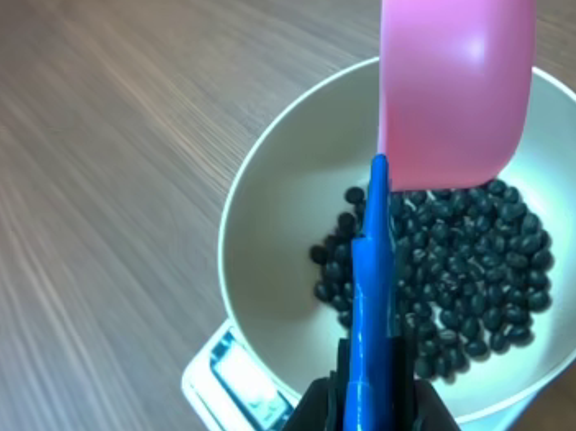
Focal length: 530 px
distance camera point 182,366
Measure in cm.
34.5 cm
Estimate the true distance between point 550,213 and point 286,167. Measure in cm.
13.2 cm
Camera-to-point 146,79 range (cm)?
48.9 cm
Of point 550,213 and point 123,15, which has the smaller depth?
Point 550,213
